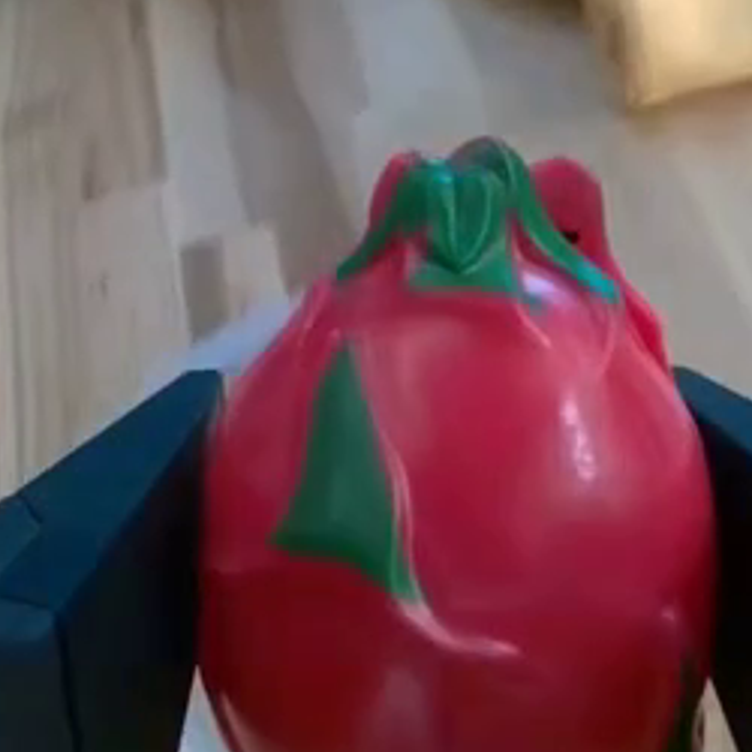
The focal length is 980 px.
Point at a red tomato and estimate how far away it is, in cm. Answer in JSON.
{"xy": [461, 557], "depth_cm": 7.4}
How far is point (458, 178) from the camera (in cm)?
8.8
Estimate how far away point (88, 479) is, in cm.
7.7
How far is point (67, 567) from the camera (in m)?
0.065
